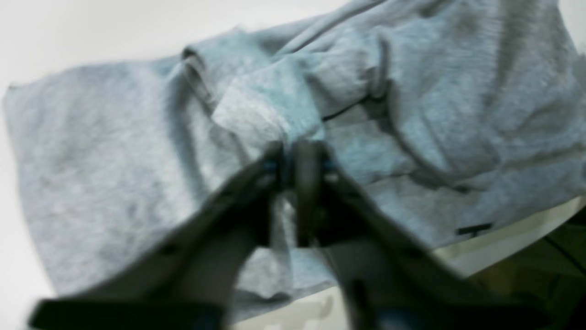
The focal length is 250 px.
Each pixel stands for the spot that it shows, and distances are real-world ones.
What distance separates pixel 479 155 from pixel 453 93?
4.6cm

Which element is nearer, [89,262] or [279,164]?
[279,164]

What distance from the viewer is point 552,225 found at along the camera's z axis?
0.741 feet

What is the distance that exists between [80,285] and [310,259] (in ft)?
0.458

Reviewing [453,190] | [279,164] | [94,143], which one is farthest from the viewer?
[453,190]

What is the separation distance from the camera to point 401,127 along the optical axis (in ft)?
0.555

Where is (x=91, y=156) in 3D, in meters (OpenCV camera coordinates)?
(-0.117, -0.007, 0.140)

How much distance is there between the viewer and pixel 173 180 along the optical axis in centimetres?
14.3

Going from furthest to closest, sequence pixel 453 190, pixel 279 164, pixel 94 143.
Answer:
pixel 453 190 → pixel 94 143 → pixel 279 164

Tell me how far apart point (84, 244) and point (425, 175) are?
22.9cm

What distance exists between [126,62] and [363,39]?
142 mm

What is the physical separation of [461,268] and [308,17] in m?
0.233

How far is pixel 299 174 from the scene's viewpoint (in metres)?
0.094

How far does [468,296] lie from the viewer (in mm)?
51

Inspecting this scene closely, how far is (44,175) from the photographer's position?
0.455 feet

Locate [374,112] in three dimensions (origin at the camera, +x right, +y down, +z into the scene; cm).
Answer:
(5.6, -4.1, 18.2)

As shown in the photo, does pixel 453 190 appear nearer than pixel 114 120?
No

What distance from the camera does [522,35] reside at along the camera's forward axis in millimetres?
177

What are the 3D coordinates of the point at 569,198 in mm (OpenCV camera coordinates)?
(244, 27, 219)

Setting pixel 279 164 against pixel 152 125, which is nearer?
pixel 279 164

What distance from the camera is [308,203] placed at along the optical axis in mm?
94

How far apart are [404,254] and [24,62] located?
0.219m

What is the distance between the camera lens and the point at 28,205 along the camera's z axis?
140 mm
